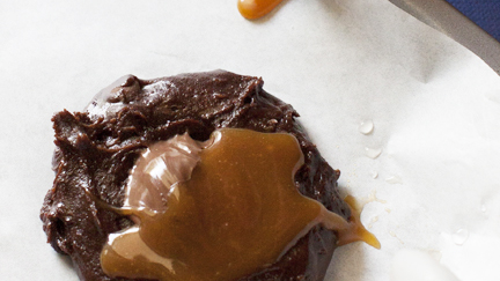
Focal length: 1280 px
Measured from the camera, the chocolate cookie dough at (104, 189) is 32.6 centimetres away.
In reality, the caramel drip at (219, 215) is 5.1 centimetres wide.
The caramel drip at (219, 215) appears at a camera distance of 31.5 centimetres.
